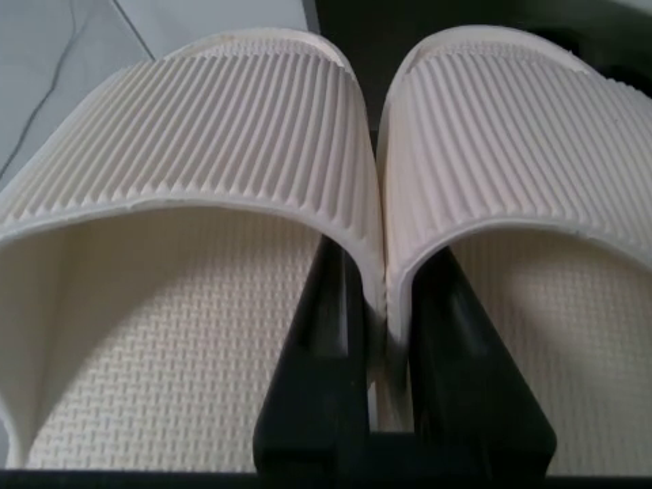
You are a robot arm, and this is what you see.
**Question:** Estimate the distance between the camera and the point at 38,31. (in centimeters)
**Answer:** 122.9 cm.

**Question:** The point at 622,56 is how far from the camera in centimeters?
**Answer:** 47.5 cm.

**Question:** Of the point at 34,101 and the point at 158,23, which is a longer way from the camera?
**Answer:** The point at 34,101.

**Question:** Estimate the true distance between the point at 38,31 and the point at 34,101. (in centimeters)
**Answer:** 23.4 cm.

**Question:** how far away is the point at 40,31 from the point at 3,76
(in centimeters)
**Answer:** 15.7 cm.

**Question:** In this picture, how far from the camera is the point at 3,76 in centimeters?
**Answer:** 119.2 cm.

